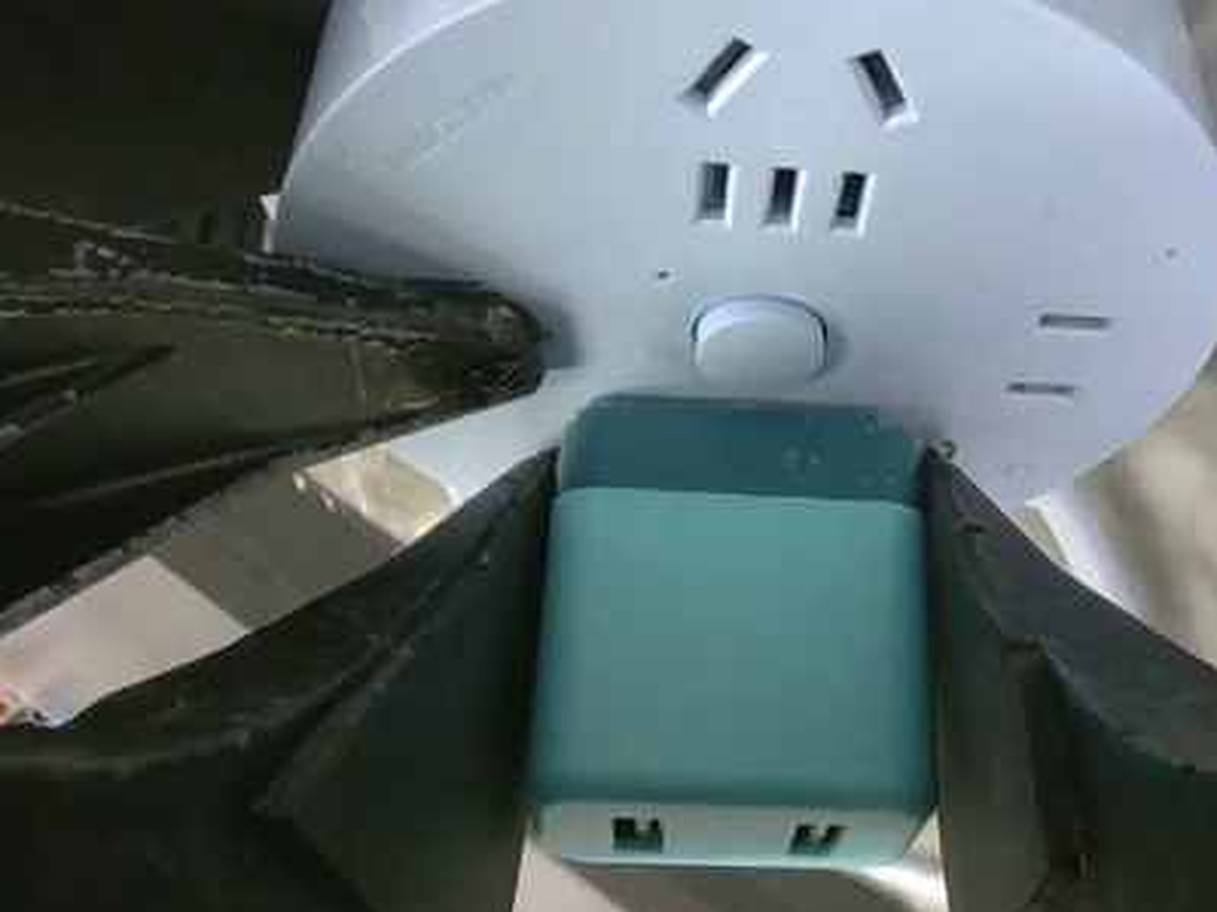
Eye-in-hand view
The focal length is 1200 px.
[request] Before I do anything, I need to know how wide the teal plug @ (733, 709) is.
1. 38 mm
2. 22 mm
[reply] 1. 38 mm
